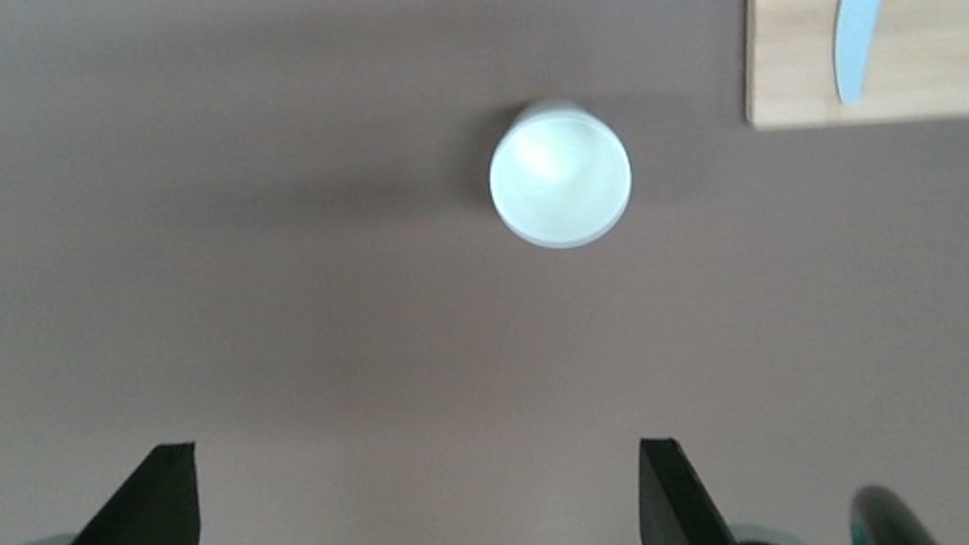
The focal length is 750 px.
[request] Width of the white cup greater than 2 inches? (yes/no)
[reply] yes
